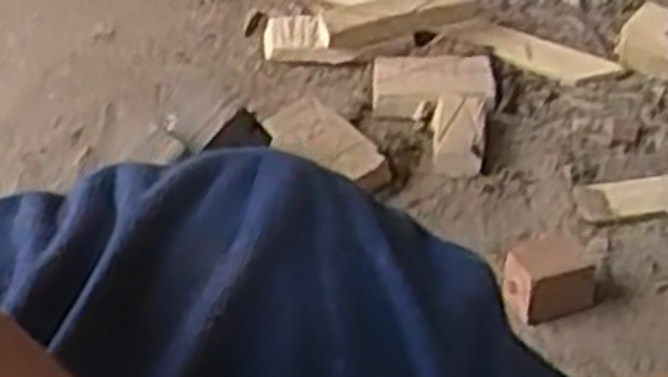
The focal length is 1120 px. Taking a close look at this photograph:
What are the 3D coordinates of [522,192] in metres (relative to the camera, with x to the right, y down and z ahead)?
(0.132, 0.003, 0.799)

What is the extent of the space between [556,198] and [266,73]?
0.277m

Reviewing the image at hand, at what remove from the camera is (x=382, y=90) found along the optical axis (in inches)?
34.29

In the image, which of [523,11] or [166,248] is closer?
[166,248]

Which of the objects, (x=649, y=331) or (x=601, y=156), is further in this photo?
(x=601, y=156)

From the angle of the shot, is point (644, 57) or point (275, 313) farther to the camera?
point (644, 57)

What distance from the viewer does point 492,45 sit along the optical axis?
91.8cm

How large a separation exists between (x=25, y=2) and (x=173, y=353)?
74.1 centimetres

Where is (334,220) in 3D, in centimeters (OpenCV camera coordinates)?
(0.0, 1.0, 34.6)

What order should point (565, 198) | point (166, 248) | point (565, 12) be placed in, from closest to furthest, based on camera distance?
point (166, 248) → point (565, 198) → point (565, 12)

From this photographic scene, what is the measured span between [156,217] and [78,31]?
642mm

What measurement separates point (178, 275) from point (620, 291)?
47.4 centimetres

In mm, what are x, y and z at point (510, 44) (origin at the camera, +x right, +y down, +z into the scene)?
(144, -118, 923)

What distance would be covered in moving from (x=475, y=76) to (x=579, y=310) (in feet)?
0.770

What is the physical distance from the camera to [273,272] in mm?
331

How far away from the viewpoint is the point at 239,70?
0.934 metres

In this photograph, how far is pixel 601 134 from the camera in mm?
844

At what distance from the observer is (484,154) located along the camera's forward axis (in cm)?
80.9

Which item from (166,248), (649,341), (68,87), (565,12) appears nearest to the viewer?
(166,248)

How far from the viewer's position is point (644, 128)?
853mm

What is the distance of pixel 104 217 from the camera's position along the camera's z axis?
0.337 m

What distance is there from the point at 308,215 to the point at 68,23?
25.82 inches

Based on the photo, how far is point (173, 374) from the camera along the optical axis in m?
0.315
